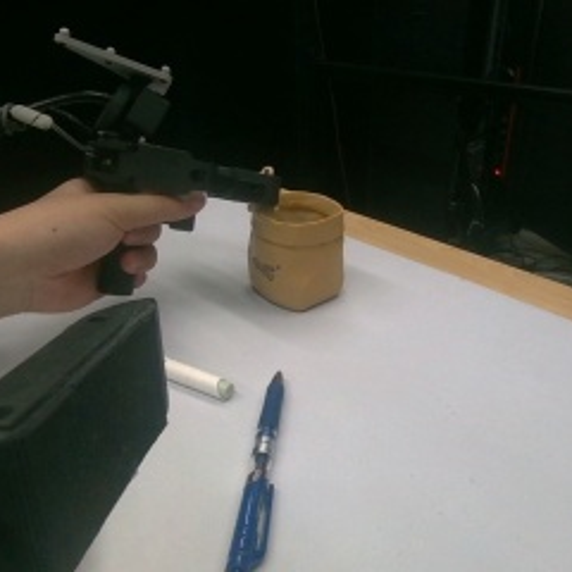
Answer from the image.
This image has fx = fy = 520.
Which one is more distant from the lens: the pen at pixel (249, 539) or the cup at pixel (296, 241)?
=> The cup.
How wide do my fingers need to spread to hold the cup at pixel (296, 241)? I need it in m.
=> 0.075 m.
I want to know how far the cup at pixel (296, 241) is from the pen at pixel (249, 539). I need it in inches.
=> 8.7 in.
